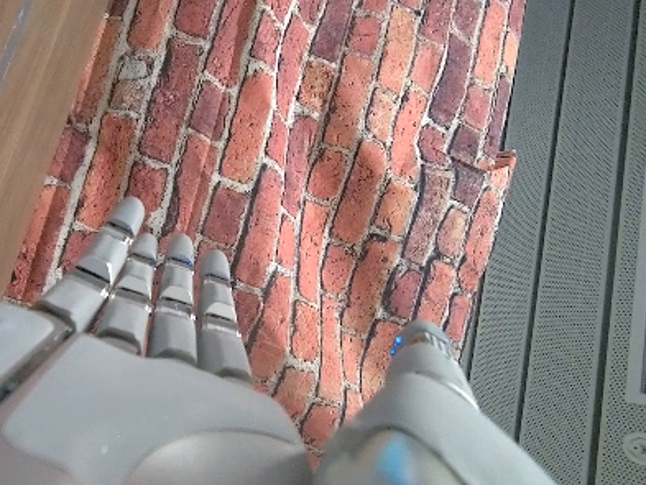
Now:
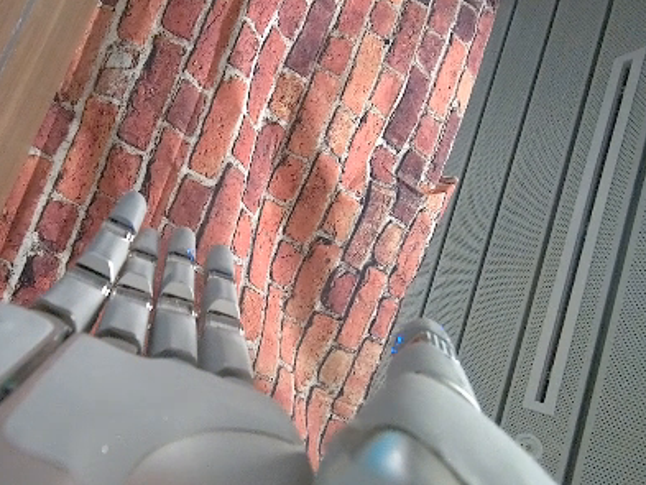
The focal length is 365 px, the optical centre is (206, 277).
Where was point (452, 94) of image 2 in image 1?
[498, 58]
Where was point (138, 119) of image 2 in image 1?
[159, 129]
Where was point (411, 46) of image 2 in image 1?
[446, 14]
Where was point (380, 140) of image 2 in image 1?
[426, 119]
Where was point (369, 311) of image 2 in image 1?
[439, 312]
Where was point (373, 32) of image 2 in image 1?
[402, 5]
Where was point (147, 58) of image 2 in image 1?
[162, 64]
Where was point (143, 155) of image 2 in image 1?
[168, 168]
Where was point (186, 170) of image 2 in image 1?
[217, 177]
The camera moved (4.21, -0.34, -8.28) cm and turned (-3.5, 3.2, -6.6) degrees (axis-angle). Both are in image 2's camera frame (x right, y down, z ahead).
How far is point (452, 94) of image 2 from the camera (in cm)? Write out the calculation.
In image 1: (498, 58)
Lens distortion: small, but non-square pixels can throw off triangulation
Estimated depth ≈ 87.8 cm
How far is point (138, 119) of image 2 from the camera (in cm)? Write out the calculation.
In image 1: (159, 129)
Lens distortion: small, but non-square pixels can throw off triangulation
Estimated depth ≈ 65.9 cm
